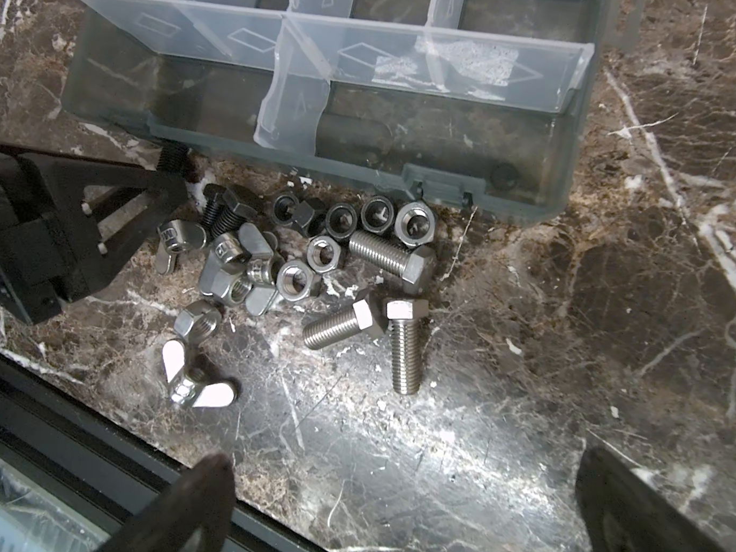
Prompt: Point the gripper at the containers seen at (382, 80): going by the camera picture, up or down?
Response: up

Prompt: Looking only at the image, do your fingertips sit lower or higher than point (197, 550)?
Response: higher

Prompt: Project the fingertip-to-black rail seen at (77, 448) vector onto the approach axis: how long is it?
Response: 11.4 cm

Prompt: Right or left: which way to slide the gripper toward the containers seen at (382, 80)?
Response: left

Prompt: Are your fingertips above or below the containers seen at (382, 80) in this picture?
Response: below

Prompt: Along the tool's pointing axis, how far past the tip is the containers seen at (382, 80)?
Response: 17.8 cm

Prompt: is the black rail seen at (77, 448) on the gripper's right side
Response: no

